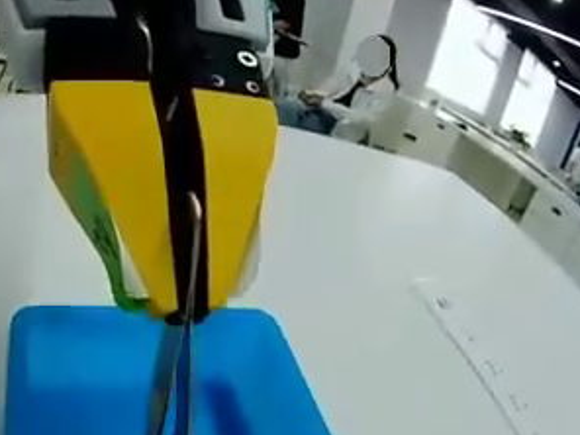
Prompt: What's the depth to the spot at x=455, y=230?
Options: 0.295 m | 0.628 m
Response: 0.628 m

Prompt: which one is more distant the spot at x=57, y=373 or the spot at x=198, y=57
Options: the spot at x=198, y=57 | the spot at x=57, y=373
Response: the spot at x=57, y=373

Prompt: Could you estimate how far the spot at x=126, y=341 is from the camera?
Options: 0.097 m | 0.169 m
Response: 0.169 m

